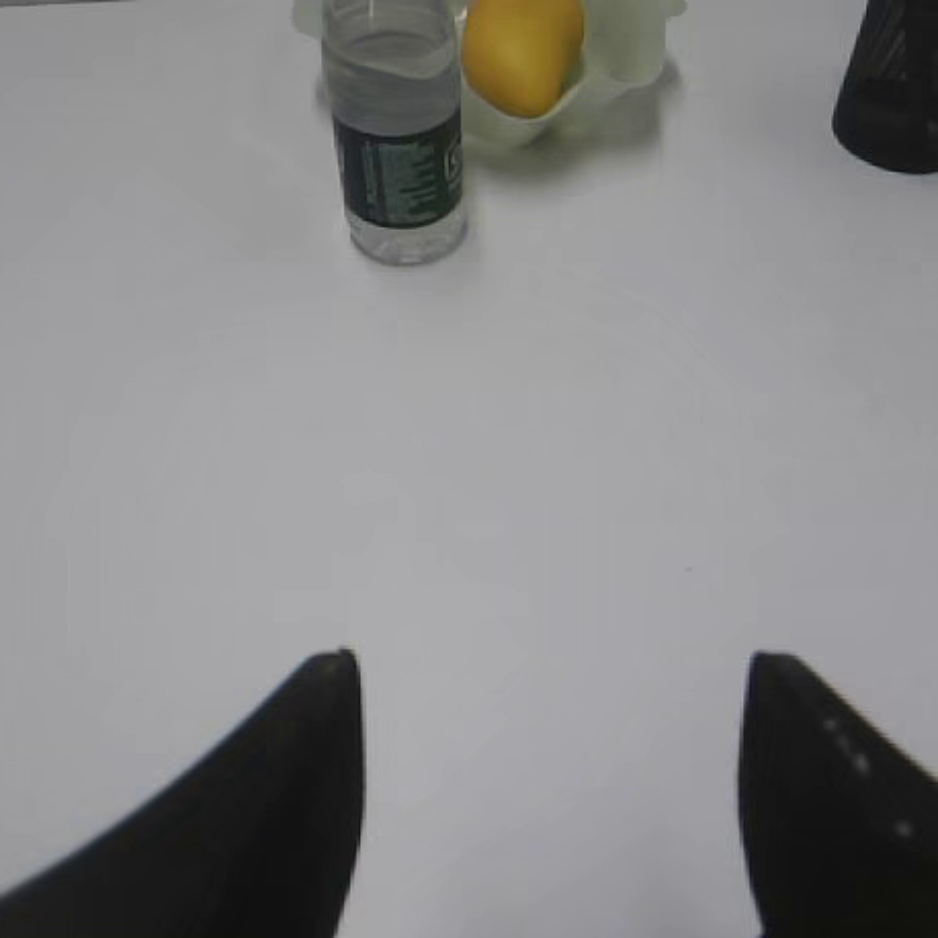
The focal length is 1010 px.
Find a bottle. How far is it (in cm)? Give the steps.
Position in the image: (390, 50)
Opposite edges: (333, 133), (458, 128)
Size in the image = sqrt((458 - 333)^2 + (133 - 128)^2) = 125 px
Actual size: about 5.6 cm
Depth = focal length * actual size / size in the image = 1010 * 5.6 / 125 = 45.2 cm
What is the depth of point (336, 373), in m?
0.454
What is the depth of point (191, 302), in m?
0.480
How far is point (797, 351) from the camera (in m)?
0.472
